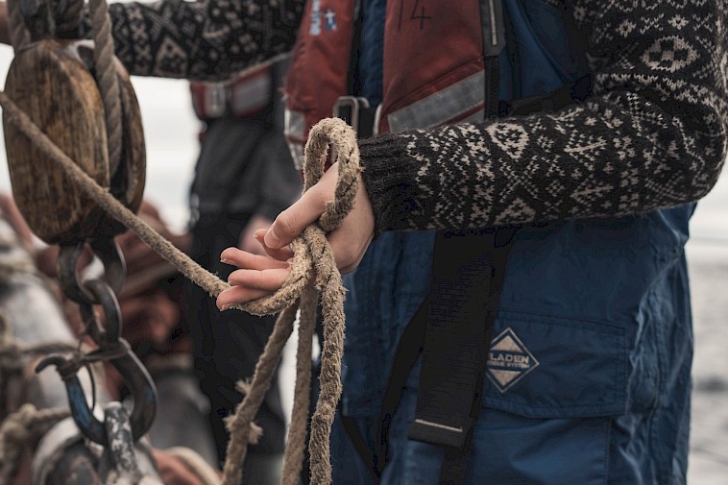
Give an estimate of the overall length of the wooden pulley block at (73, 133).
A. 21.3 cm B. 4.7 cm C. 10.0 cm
A
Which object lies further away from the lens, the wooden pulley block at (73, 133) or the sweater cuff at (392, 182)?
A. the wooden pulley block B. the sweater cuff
A
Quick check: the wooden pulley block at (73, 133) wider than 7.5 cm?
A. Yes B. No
A
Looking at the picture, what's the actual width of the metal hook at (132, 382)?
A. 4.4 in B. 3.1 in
A
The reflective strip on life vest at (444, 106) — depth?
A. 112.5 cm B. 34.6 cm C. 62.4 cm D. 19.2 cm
A
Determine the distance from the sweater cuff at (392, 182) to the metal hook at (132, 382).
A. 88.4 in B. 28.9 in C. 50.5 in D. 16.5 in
D
